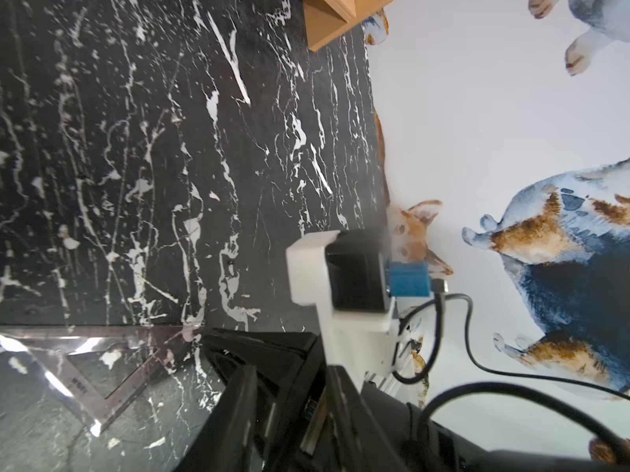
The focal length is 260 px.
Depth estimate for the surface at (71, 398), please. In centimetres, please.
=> 14.5
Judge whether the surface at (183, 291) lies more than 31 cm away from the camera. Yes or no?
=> no
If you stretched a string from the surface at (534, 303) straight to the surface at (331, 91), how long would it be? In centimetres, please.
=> 47.2
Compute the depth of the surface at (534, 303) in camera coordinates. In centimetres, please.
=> 48.1
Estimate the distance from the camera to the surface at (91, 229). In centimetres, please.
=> 15.6
